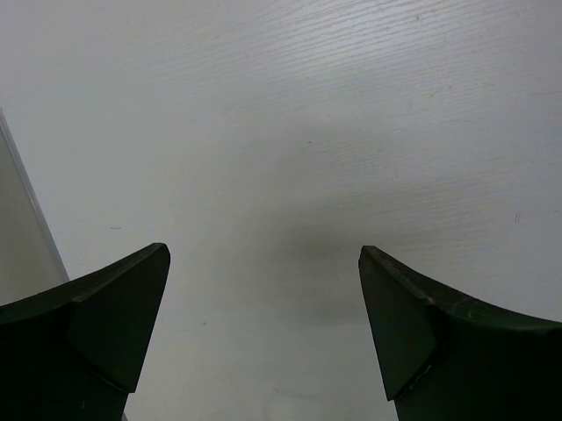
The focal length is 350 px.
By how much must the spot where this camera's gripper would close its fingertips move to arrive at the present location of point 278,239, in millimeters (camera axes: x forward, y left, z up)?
(166, -10, -6)

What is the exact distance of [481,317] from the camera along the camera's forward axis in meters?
0.072

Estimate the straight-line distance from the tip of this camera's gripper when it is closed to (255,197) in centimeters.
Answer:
16.3

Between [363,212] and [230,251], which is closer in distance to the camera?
[363,212]

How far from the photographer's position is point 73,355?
0.081 meters

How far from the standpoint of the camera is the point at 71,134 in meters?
0.337

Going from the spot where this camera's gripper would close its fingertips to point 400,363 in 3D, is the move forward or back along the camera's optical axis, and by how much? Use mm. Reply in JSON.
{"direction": "back", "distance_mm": 48}

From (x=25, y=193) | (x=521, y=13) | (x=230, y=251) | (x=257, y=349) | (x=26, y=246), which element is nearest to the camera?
(x=521, y=13)

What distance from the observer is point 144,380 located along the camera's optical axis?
0.408m

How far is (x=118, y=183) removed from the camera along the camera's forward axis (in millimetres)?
341

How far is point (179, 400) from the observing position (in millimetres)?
404

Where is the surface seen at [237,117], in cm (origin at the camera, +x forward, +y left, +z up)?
(29.2, 3.1, 8.2)

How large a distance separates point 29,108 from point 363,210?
1.112ft

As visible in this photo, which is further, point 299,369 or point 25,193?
point 25,193

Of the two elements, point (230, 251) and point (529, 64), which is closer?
point (529, 64)

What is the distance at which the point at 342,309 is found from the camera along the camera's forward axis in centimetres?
32.0

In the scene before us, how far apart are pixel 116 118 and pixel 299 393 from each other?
0.329 metres

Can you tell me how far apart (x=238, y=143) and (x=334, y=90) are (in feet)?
0.297

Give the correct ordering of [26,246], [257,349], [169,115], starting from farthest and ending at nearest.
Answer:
[26,246] → [257,349] → [169,115]

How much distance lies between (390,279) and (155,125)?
0.269m

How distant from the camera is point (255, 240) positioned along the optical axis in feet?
1.053

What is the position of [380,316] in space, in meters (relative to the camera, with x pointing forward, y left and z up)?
(0.120, -0.037, -0.036)

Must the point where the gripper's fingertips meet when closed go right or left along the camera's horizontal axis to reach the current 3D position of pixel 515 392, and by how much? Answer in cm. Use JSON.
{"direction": "right", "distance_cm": 4.6}

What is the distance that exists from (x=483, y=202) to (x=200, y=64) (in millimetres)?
253

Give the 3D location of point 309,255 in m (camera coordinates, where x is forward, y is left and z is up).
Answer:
(0.312, -0.032, -0.037)

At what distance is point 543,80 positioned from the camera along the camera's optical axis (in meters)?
0.236

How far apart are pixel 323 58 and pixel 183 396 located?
0.388 metres
